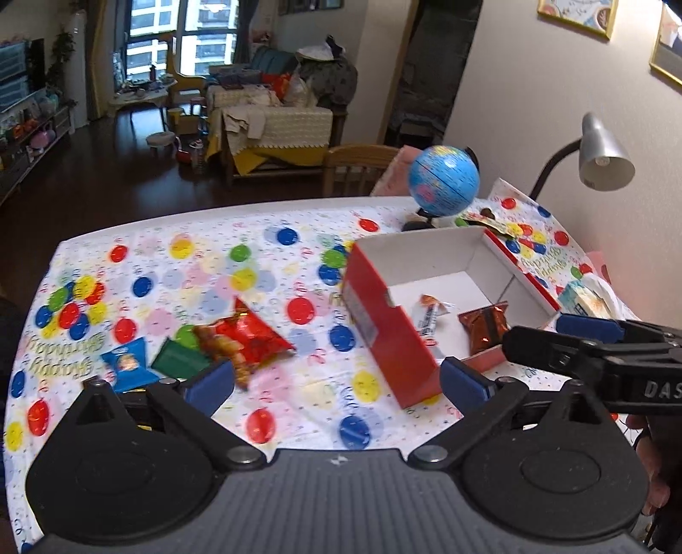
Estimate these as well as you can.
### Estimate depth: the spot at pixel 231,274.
Approximately 49.4 centimetres.

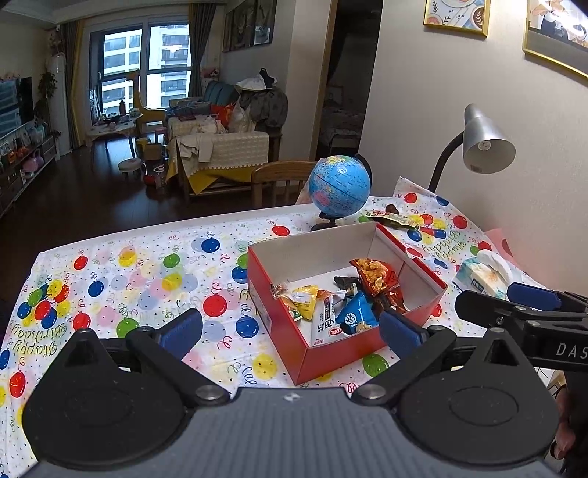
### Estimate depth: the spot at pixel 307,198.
Approximately 106.7 centimetres.

